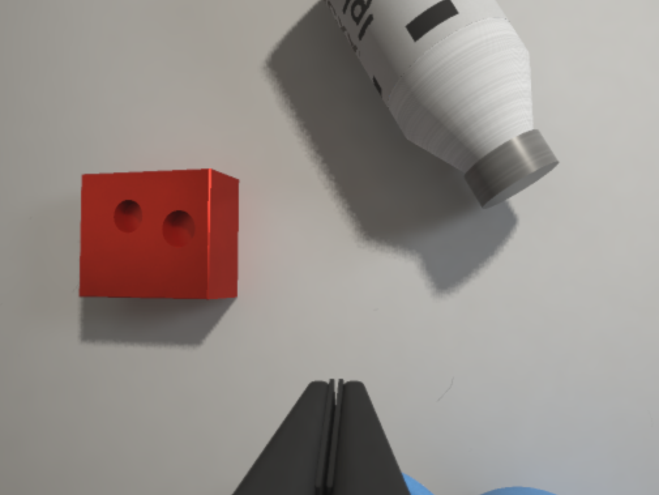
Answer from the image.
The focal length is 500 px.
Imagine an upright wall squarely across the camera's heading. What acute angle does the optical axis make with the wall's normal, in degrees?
About 71 degrees.
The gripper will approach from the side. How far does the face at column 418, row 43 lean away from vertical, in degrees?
About 75 degrees.
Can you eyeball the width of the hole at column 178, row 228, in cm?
About 1.5 cm.
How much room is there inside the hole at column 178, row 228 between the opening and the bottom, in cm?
About 0.7 cm.
